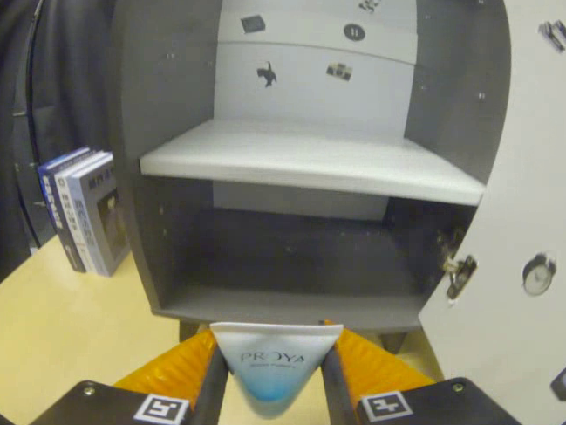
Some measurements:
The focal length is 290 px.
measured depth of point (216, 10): 349 mm.
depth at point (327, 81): 435 mm.
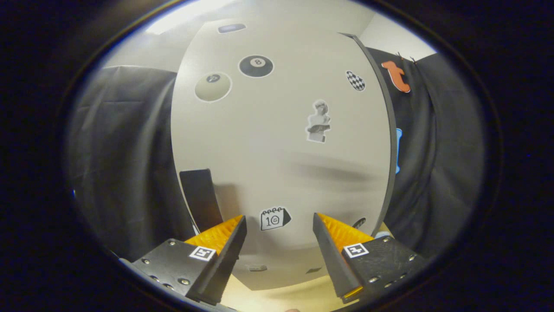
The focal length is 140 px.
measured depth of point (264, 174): 141 mm.
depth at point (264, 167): 140 mm.
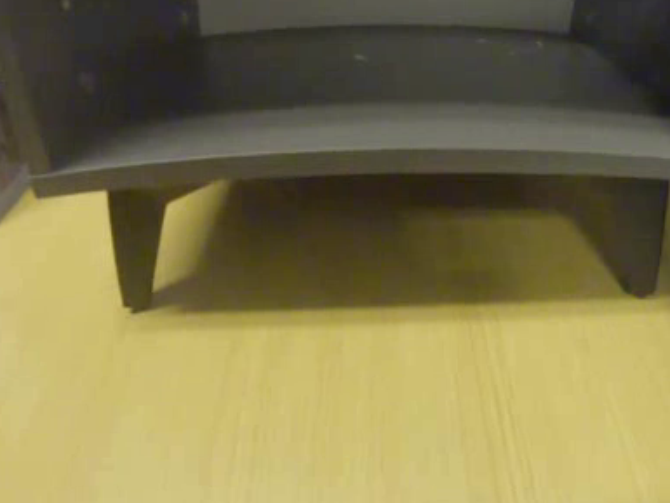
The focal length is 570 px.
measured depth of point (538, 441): 248 mm.
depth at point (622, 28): 350 mm.
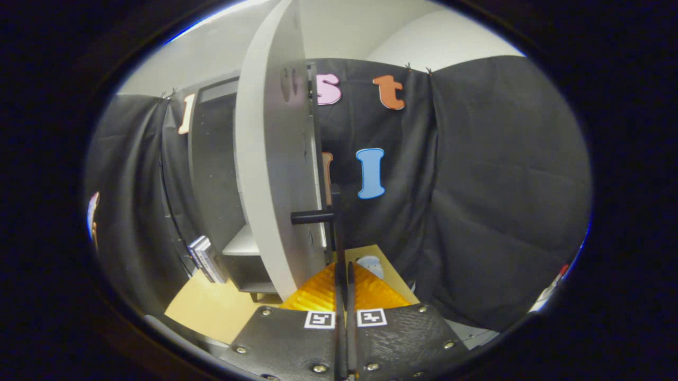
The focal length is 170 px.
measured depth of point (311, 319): 60 mm.
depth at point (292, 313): 63 mm.
